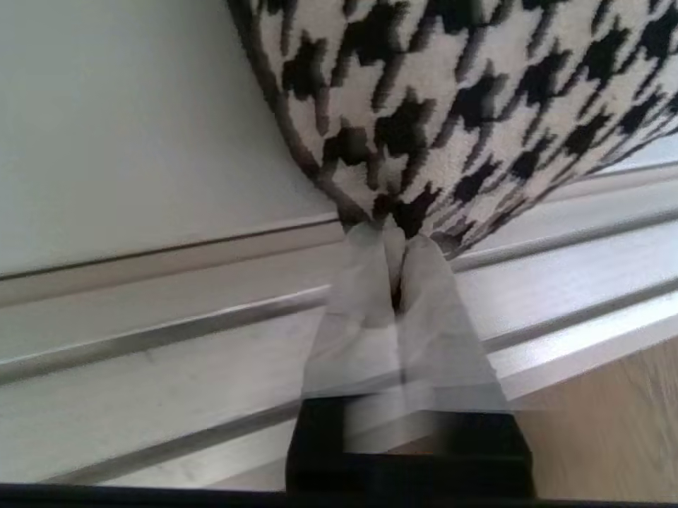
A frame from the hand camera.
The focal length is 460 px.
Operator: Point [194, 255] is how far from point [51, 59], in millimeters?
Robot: approx. 78 mm
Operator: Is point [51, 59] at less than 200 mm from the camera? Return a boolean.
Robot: true
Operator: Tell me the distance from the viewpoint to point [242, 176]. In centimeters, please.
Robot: approx. 17.5 cm
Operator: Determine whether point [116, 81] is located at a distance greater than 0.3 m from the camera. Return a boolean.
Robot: false
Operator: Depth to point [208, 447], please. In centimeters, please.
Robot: approx. 16.6 cm
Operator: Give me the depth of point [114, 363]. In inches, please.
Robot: approx. 6.2 in
